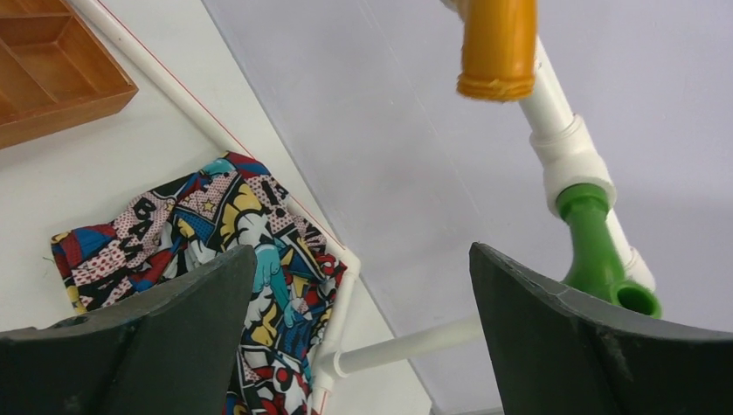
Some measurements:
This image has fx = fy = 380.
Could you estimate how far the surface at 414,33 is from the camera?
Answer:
I'd say 55.2 cm.
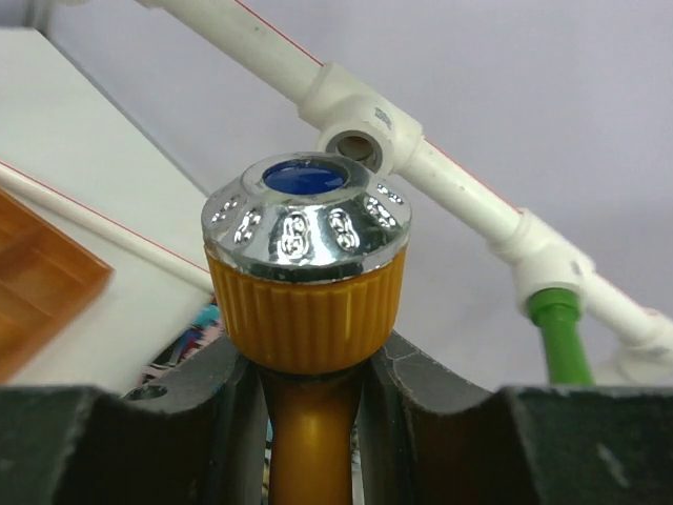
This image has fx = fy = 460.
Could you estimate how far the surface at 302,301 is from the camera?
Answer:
I'd say 8.0 cm.
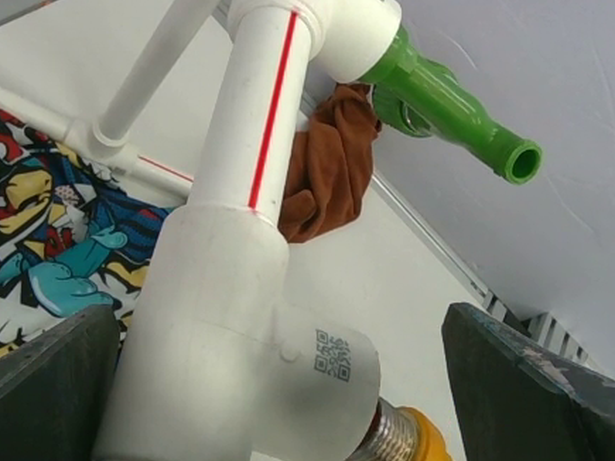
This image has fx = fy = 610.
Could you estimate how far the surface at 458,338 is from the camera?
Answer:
I'd say 13.5 cm.
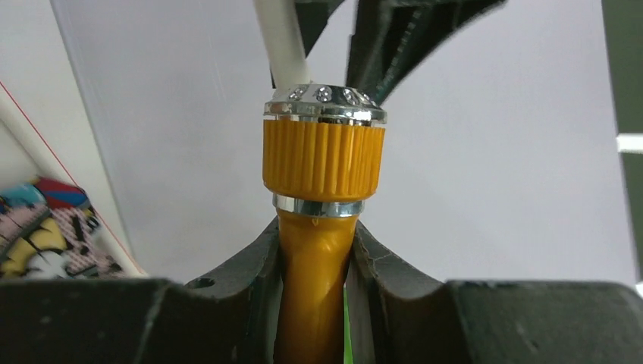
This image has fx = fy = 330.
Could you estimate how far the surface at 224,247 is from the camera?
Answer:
I'd say 62.5 cm.
